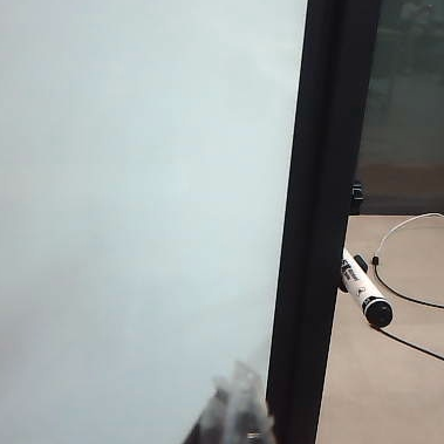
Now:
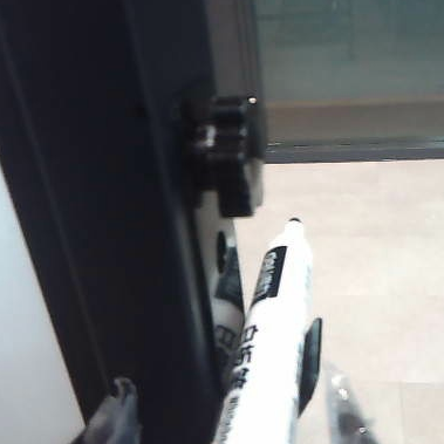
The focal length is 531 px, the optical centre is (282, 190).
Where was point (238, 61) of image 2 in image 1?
hidden
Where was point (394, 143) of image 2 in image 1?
hidden
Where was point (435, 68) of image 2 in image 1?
hidden
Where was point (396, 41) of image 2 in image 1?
hidden
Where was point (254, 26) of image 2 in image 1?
hidden
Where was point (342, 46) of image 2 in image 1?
hidden
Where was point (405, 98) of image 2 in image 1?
hidden
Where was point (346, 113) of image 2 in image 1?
hidden
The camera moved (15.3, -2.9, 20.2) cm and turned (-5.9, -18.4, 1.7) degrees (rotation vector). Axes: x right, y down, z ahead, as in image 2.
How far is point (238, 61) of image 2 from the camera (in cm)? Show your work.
Match in image 1: hidden, so can't triangulate
Estimated depth ≈ 203.9 cm
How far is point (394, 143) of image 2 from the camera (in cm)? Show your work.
Match in image 1: hidden, so can't triangulate
Estimated depth ≈ 220.5 cm
